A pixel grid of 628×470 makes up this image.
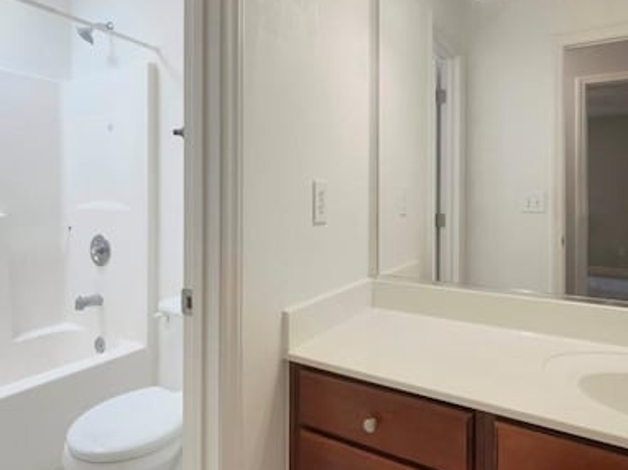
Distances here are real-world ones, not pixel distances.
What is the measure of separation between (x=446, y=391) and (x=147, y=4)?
2189 mm

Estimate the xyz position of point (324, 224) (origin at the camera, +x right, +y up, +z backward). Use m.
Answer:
(0.03, 0.04, -1.36)

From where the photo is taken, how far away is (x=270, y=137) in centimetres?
110

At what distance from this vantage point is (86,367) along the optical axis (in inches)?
76.3

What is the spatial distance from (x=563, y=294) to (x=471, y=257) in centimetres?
28

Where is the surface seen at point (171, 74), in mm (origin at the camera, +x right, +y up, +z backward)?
(-675, 760, -2082)

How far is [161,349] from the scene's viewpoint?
7.27 ft

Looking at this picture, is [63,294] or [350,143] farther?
[63,294]

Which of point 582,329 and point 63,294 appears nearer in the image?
point 582,329

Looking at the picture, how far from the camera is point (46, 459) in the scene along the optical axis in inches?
71.3

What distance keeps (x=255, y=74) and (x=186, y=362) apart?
0.68 metres

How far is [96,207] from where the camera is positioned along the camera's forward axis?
2.33 m

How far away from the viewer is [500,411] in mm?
938

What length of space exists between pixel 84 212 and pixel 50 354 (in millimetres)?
772

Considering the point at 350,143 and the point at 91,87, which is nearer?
the point at 350,143

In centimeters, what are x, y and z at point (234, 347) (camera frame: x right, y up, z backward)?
(-18, -25, -102)

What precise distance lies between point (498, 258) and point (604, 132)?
47 cm

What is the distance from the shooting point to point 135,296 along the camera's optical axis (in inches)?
87.0

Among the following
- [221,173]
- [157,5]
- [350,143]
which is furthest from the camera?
[157,5]

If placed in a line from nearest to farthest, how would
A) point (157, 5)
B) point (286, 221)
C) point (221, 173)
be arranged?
point (221, 173) < point (286, 221) < point (157, 5)

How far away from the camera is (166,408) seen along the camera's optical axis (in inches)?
65.2

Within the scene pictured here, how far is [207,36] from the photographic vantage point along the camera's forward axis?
0.97m

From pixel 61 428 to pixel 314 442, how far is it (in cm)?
127
